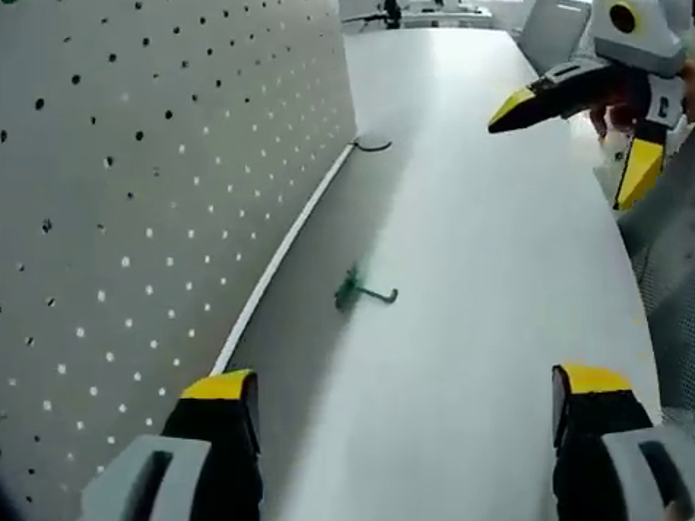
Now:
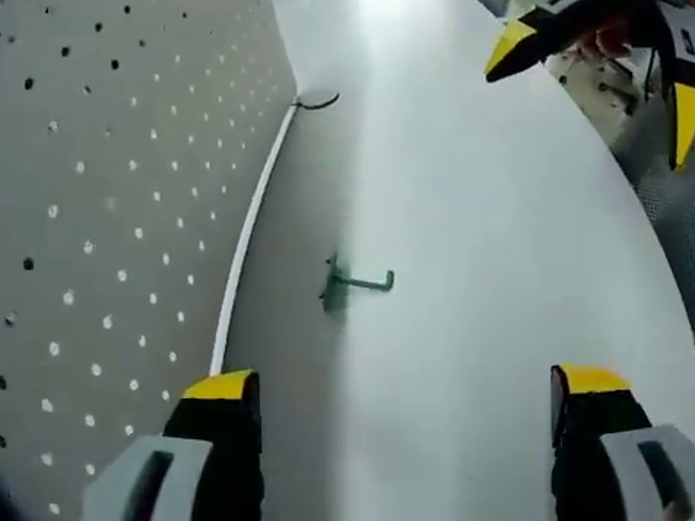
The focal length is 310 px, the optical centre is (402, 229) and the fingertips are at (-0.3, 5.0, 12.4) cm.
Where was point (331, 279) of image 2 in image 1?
[347, 284]
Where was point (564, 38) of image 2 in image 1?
[566, 106]
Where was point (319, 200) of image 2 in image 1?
[352, 227]
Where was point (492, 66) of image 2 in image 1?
[494, 121]
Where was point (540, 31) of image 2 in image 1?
[539, 96]
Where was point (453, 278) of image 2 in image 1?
[447, 301]
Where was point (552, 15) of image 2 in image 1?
[554, 85]
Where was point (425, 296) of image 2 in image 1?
[425, 311]
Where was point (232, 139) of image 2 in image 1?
[283, 166]
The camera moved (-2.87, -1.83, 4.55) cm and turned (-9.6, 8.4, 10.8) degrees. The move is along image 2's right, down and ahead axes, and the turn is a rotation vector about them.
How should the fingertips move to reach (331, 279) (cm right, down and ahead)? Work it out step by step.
Match in image 1: (347, 284)
Lens distortion: small
With the camera's turn undone = (347, 284) rotated by (9.6, -8.4, -10.8) degrees = (307, 246)
Disparity in y = 246 - 279 = -33 px
Pixels from centre = 246 - 229 = 17 px
Depth = (focal length × move down - pixels from centre × move ahead) / disparity = (310 × (-1.83) - 17 × 4.55) / (-33) = (-567.3 - 77.35) / (-33) = -644.65 / (-33) = 19.5 cm
Right of the camera = (x - centre x) × depth / focal length = (331 - 402) × 19.5 / 310 = -4.5 cm
Down from the camera = (y - centre y) × depth / focal length = (279 - 229) × 19.5 / 310 = 3.1 cm
Offset = (right, down, depth) - fingertips = (-4.5, 3.1, 19.5) - (-0.3, 5.0, 12.4) = (-4.2, -1.9, 7.1) cm
Is that point where the fingertips would close? no
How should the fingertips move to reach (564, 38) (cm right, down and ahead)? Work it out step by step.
Match in image 1: (566, 106)
Lens distortion: too large to triangulate
Depth ≈ 15.3 cm
Right of the camera ≈ 10.6 cm
Down from the camera ≈ -12.5 cm
Offset = (right, down, depth) - fingertips = (10.6, -12.5, 15.3) - (-0.3, 5.0, 12.4) = (10.9, -17.5, 2.9) cm
Is that point where the fingertips would close? no
